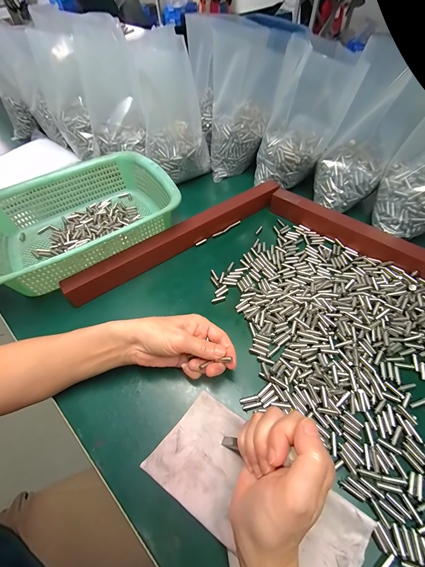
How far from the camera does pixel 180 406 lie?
269 mm

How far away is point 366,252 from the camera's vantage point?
0.377 metres

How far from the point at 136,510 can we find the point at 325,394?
0.701 feet

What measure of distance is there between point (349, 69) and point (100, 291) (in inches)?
19.13

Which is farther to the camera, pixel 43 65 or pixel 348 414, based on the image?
pixel 43 65

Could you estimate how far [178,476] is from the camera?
0.232 metres

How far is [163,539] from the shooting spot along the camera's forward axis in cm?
20.8

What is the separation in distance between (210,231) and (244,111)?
0.860 feet

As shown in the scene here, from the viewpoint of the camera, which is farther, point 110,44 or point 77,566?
point 110,44

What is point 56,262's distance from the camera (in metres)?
0.314

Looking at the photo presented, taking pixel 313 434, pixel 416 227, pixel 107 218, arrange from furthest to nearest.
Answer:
pixel 107 218
pixel 416 227
pixel 313 434

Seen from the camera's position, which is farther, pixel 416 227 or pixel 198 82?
pixel 198 82

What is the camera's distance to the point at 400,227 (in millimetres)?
369

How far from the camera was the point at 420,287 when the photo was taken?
33.2cm

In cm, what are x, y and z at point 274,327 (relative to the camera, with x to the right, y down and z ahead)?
(8.1, 5.8, 31.6)

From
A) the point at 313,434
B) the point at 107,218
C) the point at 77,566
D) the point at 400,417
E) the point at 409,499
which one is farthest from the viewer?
the point at 107,218

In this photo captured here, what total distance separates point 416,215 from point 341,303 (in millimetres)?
179

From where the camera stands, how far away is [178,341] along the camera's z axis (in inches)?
9.75

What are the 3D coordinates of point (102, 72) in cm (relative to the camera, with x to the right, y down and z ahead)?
(-22.2, -42.5, 48.5)

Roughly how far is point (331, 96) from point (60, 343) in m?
0.514

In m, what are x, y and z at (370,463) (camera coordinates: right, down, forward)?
(0.149, 0.170, 0.227)

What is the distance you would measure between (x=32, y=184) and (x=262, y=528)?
0.544 meters

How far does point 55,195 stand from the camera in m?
0.547
